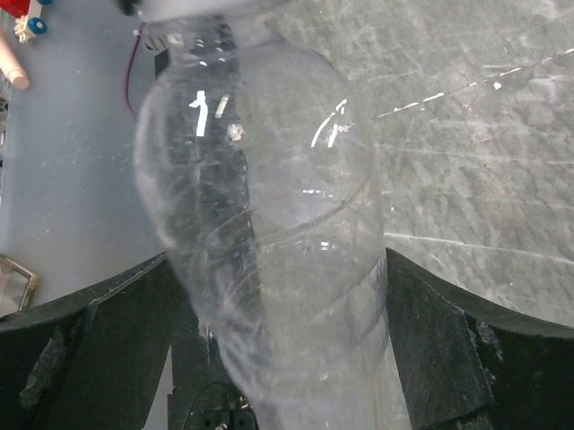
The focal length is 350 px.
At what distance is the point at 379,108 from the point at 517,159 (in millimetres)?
127

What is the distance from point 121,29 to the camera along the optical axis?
21.68 inches

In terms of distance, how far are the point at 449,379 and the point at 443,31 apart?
0.340m

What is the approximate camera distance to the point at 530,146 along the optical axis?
0.915 ft

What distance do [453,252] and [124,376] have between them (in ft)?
0.857

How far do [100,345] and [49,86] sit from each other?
69.8 cm

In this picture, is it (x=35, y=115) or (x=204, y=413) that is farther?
(x=35, y=115)

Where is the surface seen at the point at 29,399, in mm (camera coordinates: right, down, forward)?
(-50, 35, 66)

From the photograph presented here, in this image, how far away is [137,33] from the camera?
530 millimetres

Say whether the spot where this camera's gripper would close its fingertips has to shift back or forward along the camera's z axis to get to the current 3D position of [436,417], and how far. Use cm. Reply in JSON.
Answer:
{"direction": "back", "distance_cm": 5.9}

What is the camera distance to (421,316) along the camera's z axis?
9.9cm

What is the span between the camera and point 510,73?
296mm

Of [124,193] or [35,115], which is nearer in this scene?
[124,193]

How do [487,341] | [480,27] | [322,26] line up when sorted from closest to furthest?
[487,341] → [480,27] → [322,26]

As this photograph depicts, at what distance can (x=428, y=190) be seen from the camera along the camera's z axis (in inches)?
12.06

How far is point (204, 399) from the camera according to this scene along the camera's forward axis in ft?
1.165

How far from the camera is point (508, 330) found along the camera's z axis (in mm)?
64

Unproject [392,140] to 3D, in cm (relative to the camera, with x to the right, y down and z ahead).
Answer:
(9.2, -6.8, 32.9)

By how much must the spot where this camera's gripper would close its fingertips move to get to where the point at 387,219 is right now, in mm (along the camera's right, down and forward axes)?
(89, -13, 169)

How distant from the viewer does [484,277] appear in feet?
0.903

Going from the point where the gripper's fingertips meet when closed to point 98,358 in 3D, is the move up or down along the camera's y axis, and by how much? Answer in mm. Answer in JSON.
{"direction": "down", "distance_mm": 17}

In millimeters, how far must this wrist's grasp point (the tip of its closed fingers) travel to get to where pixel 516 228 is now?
217

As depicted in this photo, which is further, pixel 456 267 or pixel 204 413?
pixel 204 413

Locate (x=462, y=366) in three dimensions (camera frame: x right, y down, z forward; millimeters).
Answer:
(36, 33, 75)

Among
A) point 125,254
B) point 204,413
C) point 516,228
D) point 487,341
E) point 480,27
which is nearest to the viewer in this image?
point 487,341

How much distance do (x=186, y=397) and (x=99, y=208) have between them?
0.284 meters

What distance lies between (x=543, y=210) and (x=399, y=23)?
222 millimetres
